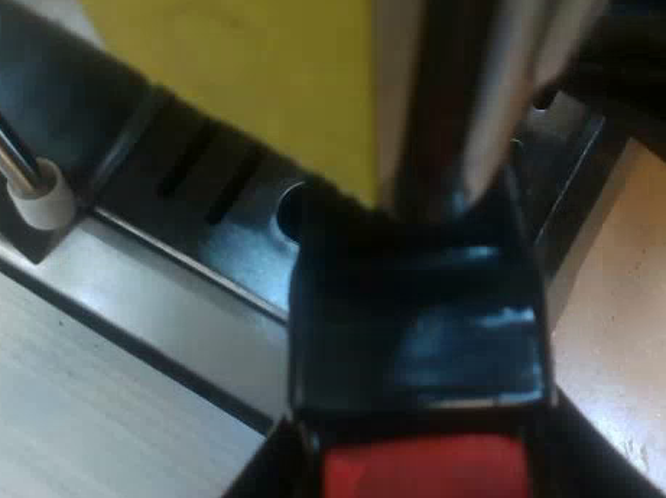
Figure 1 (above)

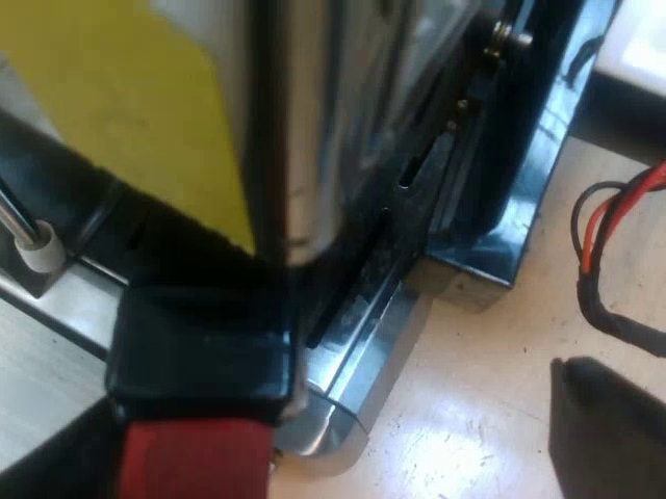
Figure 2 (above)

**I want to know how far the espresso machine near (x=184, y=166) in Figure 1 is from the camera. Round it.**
roughly 0.25 metres

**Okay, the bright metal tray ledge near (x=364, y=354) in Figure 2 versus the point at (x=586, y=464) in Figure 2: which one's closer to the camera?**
the point at (x=586, y=464) in Figure 2

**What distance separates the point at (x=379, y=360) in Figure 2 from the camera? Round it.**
roughly 0.24 metres

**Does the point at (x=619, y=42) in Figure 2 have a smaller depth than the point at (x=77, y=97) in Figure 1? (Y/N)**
Y

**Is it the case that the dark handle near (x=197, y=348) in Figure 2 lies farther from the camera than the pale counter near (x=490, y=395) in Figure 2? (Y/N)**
N

